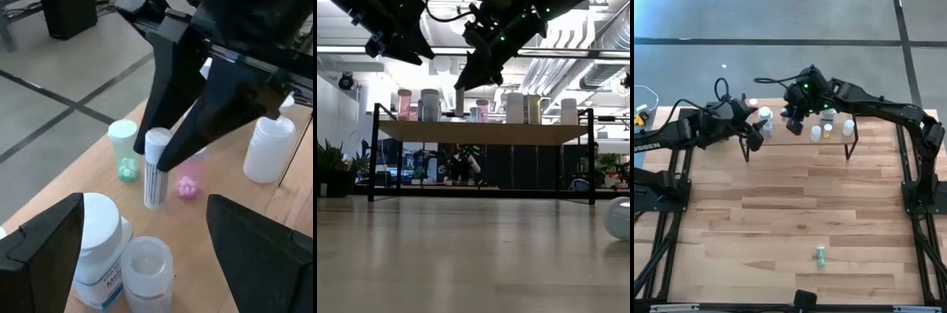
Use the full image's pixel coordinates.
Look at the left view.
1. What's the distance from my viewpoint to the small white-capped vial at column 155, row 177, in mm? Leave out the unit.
214
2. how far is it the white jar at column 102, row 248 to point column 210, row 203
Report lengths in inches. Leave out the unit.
3.0
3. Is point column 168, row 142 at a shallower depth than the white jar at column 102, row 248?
No.
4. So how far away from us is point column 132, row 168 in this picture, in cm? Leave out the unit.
28.5
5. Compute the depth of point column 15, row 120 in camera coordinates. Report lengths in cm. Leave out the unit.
200.7
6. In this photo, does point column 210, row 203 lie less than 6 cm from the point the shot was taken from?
No.
